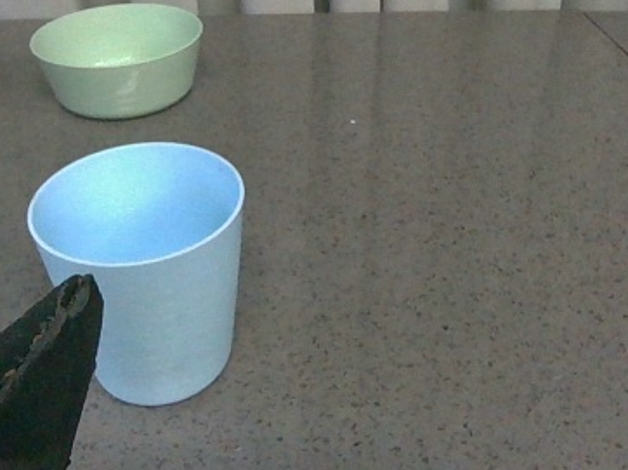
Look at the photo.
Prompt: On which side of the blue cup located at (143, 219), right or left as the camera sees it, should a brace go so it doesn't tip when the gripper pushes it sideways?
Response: left

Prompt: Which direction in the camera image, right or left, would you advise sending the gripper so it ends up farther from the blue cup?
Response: right

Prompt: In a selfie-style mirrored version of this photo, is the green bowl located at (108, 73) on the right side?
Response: yes

